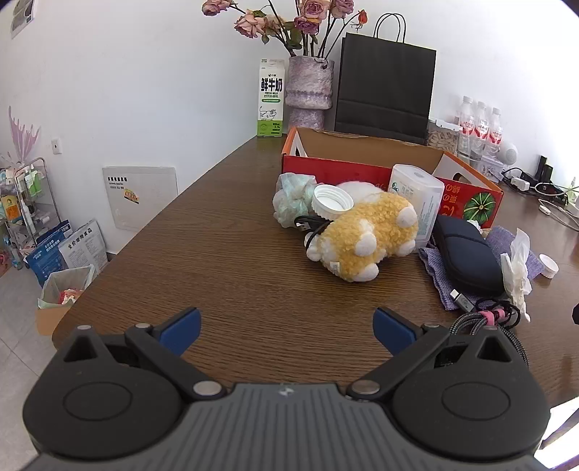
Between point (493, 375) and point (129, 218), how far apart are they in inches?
53.61

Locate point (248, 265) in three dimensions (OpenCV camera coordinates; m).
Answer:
(-0.038, 0.022, 0.257)

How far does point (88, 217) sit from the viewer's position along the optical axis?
1186 millimetres

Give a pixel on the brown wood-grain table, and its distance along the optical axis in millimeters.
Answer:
(217,254), 268 millimeters

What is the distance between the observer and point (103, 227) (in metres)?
1.205

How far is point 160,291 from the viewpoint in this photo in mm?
218

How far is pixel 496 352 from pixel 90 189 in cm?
150.9

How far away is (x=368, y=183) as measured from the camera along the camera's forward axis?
29.3 centimetres

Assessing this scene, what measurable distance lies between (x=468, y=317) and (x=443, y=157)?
1.420 ft

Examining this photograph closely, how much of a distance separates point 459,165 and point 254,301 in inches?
18.18

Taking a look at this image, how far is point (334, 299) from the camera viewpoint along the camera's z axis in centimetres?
22.4

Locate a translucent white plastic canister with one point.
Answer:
(416, 203)

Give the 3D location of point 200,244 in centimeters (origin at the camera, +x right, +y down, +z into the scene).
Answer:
(-9.4, 0.2, 28.1)

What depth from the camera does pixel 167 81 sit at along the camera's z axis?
77.5 cm

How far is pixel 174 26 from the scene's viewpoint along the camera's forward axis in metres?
0.655

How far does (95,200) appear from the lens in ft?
3.666

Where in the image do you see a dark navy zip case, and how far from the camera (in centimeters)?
(467, 257), 22.7 centimeters

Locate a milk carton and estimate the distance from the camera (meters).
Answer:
(270,98), 0.686 meters

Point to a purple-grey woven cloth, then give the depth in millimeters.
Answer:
(507, 239), 245 millimeters

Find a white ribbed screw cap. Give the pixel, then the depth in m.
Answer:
(332, 201), 0.257 m

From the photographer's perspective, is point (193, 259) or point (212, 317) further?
point (193, 259)

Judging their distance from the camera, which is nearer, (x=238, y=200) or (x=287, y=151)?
(x=287, y=151)

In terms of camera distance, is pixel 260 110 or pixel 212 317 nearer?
pixel 212 317
